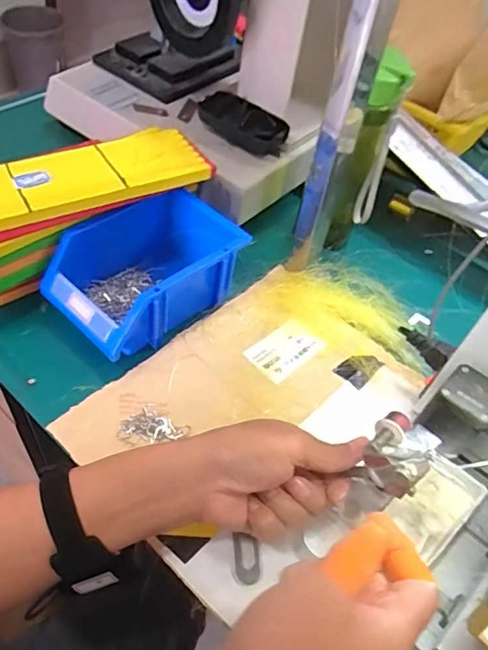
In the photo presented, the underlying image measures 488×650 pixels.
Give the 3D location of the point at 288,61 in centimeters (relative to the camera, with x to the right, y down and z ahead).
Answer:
(4.2, -27.9, 64.6)

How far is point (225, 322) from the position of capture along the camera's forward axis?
560 mm

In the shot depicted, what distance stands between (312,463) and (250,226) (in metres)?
0.393

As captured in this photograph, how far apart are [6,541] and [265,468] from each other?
17.9 centimetres

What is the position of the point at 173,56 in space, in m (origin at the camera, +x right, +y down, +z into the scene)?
(-0.109, -0.363, 0.806)

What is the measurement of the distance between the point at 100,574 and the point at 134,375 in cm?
19.8

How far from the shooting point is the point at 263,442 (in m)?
0.331

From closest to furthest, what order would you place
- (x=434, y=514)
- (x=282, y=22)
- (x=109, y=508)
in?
(x=109, y=508)
(x=434, y=514)
(x=282, y=22)

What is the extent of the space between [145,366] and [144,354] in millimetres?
20

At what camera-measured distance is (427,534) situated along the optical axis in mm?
392

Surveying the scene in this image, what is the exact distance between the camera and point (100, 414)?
0.459 metres

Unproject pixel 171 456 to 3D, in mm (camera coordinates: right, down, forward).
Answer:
(-50, 92, 329)

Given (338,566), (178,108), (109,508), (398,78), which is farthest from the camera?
(178,108)

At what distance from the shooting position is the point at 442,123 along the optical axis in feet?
2.380

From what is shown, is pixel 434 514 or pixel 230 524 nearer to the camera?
pixel 230 524

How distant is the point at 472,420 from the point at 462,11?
0.535 meters

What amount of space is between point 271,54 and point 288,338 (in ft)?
1.075

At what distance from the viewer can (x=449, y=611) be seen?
1.165ft

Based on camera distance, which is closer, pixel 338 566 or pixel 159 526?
pixel 338 566

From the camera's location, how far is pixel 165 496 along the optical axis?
322 mm

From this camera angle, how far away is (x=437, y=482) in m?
0.420

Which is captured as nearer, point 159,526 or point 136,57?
point 159,526

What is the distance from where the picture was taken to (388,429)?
0.319 meters
